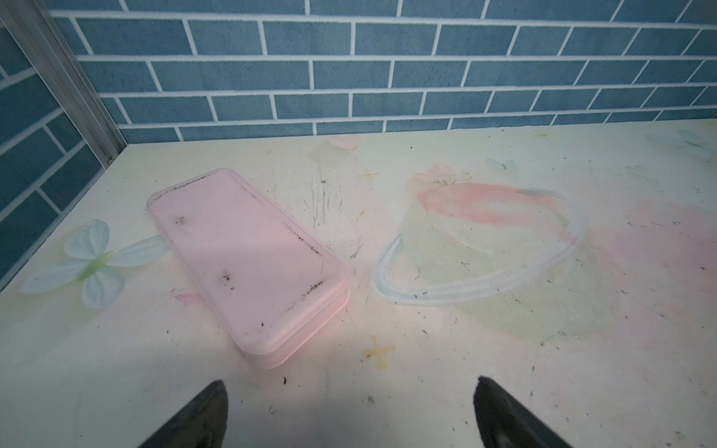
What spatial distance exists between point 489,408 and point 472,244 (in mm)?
198

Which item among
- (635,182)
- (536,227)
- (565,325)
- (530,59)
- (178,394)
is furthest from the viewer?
(530,59)

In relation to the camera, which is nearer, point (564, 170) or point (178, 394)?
point (178, 394)

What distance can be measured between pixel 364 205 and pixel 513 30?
35.6 centimetres

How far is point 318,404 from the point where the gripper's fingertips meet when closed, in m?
0.080

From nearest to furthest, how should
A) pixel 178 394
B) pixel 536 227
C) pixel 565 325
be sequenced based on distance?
pixel 178 394
pixel 565 325
pixel 536 227

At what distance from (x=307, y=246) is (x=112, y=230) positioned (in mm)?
217

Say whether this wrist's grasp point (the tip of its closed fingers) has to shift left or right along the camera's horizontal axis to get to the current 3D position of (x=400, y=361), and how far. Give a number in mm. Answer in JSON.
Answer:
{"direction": "right", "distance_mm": 37}

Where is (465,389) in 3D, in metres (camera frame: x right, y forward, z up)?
(0.077, 0.166, -0.090)

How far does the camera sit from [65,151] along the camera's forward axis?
33.9 centimetres

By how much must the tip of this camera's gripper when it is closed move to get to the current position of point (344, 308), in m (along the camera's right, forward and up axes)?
(-0.003, 0.109, 0.002)

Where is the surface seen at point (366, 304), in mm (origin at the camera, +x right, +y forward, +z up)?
(14, 206, -47)

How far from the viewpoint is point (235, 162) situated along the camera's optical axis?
1.142 feet

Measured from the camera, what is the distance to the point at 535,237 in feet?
0.867

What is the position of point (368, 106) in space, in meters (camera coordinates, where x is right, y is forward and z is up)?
(0.033, 0.419, 0.214)

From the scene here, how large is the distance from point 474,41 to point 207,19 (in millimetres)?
374

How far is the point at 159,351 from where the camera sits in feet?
0.583

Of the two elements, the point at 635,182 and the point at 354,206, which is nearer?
the point at 354,206

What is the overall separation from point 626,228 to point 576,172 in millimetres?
109

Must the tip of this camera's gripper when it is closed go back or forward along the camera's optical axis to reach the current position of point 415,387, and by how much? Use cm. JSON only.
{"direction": "forward", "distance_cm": 7.2}

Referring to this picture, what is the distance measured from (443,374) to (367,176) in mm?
235

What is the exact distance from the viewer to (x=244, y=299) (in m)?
0.172

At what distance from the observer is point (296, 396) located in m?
0.161

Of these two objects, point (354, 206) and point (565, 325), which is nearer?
point (565, 325)

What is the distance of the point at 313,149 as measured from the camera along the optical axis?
0.378 m

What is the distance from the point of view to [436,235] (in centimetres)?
26.1

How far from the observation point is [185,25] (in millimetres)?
321
